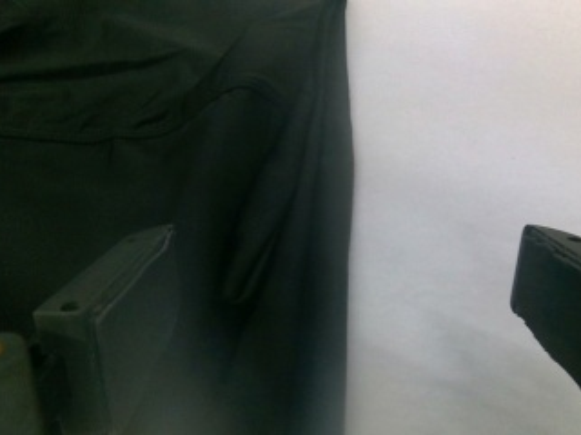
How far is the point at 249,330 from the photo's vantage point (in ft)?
0.472

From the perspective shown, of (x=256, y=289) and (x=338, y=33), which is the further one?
(x=338, y=33)

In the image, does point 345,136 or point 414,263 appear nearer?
point 414,263

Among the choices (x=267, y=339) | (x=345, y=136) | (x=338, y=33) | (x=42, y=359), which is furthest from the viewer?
(x=338, y=33)

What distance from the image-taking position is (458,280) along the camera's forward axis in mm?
132

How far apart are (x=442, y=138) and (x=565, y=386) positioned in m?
0.102

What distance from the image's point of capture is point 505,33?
0.664 feet

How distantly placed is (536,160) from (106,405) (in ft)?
0.550

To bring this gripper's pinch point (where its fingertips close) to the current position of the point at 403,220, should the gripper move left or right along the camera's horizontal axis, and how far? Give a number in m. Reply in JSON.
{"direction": "right", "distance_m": 0.029}

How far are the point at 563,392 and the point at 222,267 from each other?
0.404 feet

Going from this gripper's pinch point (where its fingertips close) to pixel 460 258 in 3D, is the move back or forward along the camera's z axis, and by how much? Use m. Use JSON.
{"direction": "forward", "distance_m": 0.024}

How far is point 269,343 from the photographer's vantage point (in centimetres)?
13.6

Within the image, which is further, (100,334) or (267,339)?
(267,339)

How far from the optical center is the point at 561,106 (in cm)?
17.0

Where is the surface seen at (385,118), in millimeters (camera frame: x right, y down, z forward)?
(44, -45, 179)

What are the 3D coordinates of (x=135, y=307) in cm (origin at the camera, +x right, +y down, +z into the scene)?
(-2.9, 1.7, 7.5)

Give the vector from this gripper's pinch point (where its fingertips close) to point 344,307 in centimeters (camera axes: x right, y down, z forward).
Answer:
(0.3, 2.2, 1.2)

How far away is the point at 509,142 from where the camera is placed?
16.2cm

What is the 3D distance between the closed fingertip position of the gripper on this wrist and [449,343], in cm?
5.0

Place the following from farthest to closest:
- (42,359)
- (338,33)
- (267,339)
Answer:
(338,33) → (267,339) → (42,359)

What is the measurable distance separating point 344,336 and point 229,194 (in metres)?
0.083

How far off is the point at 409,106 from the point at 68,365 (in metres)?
0.167

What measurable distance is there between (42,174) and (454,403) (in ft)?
0.661

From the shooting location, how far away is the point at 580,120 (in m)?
0.164

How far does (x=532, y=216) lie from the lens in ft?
0.465

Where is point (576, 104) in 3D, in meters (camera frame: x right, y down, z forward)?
(0.128, -0.051, 0.170)

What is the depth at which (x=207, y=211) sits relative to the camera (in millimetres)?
170
